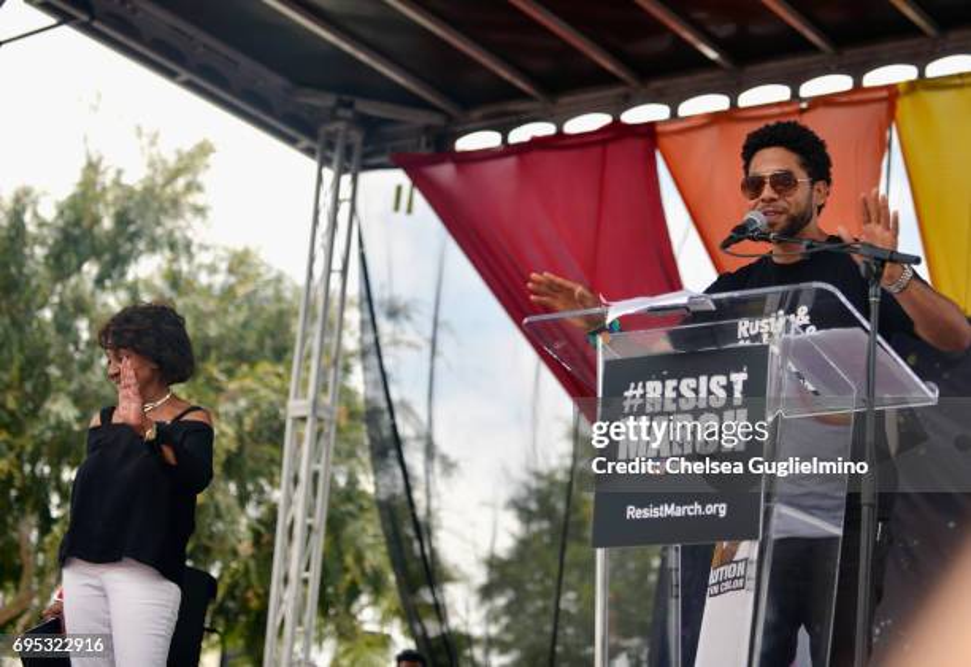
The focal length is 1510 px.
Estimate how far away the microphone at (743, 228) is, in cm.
341.0
